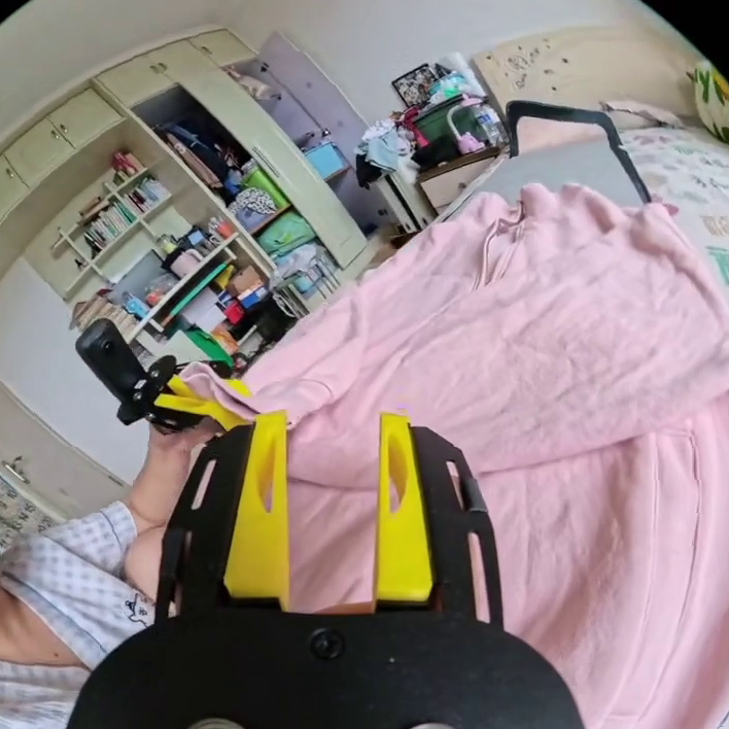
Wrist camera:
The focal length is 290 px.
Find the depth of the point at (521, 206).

around 0.448 m

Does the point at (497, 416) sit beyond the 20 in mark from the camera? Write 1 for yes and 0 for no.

0

